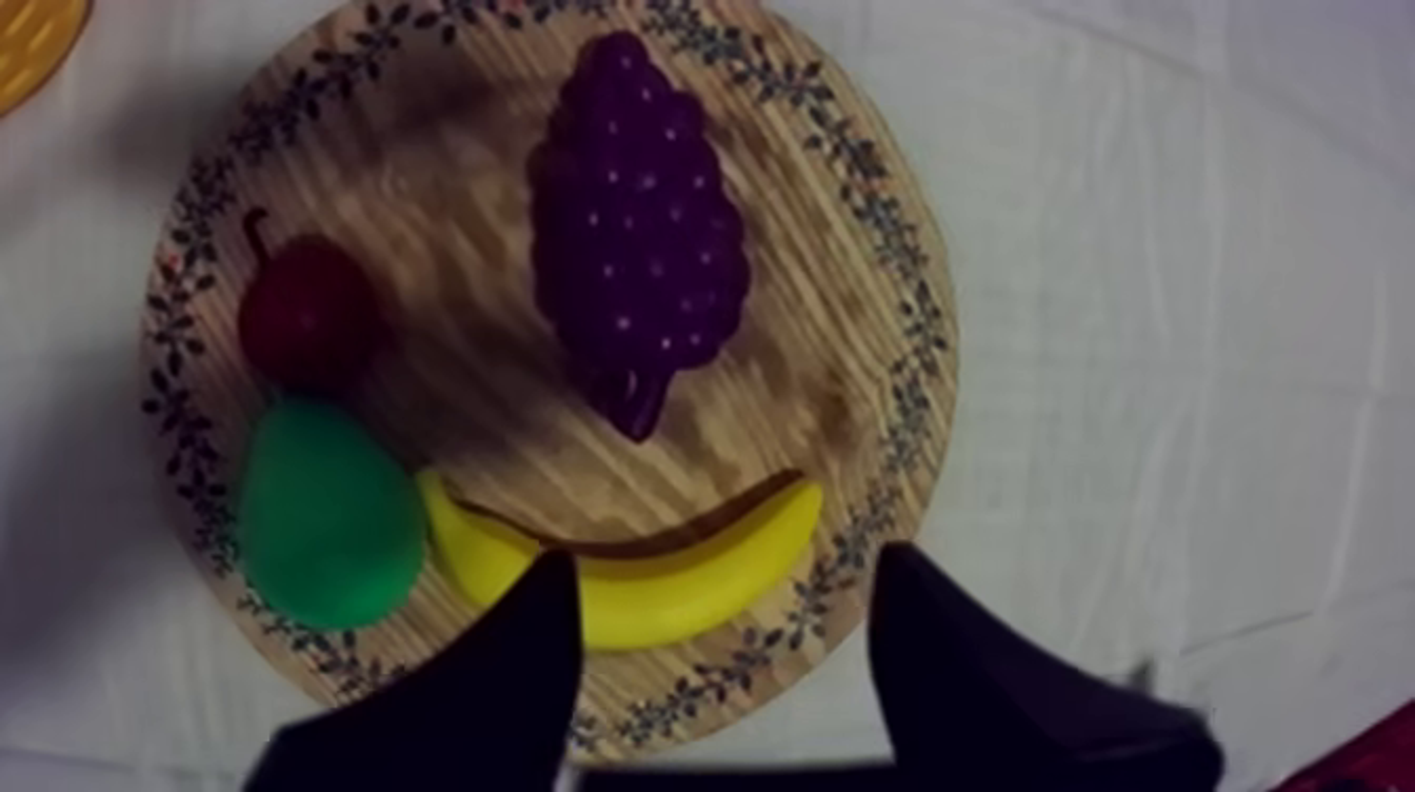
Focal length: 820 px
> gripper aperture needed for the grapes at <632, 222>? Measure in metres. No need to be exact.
approximately 0.07 metres
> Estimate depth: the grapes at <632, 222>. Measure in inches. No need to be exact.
approximately 10 inches
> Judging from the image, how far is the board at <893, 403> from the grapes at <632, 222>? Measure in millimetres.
approximately 141 millimetres
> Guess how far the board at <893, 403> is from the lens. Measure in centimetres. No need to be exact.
approximately 33 centimetres
